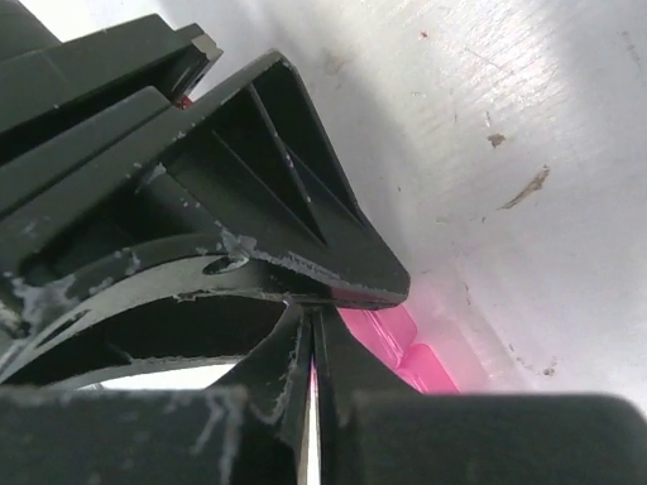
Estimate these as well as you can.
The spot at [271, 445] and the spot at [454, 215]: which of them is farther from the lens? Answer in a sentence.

The spot at [454, 215] is farther.

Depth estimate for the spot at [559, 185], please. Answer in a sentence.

The depth is 13.3 centimeters.

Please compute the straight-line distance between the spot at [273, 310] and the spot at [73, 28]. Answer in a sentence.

I'd say 13.7 centimeters.

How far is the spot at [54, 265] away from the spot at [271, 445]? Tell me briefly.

Straight line: 3.9 centimeters.

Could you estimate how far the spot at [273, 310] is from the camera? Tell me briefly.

Close to 17.1 centimeters.

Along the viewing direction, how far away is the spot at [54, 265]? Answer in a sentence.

The spot at [54, 265] sits about 6.5 centimeters away.

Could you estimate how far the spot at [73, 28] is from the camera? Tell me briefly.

Somewhere near 19.2 centimeters.

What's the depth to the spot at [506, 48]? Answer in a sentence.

It's 12.8 centimeters away.

